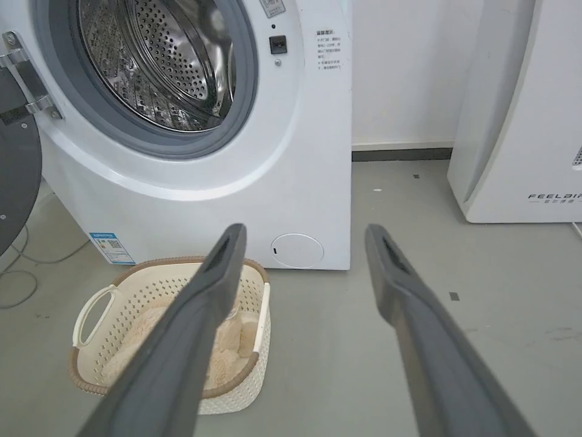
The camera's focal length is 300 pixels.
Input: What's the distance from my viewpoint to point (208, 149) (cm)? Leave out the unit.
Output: 52.0
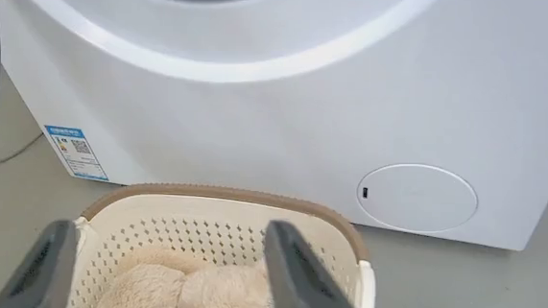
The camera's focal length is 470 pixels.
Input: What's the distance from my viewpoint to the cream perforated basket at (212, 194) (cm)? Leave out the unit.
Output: 49.3
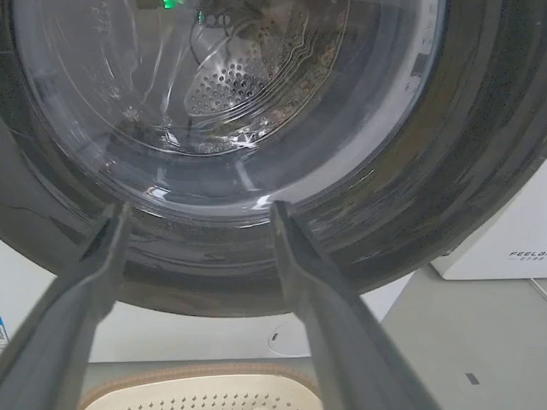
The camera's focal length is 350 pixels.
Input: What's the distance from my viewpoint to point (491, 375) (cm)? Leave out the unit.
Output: 69.1
